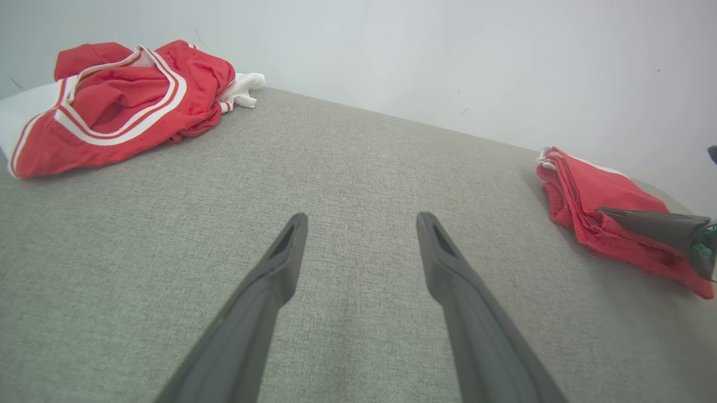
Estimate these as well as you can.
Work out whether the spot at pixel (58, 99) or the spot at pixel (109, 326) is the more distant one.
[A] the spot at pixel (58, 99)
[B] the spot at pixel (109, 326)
A
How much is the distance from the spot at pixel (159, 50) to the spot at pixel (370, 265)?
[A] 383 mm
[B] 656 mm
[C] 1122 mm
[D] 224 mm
A
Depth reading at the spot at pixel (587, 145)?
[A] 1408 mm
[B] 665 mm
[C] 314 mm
B
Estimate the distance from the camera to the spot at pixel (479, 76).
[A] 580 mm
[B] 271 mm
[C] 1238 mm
A
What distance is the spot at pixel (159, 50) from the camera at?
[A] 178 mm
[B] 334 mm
B
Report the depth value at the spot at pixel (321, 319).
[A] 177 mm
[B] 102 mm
A
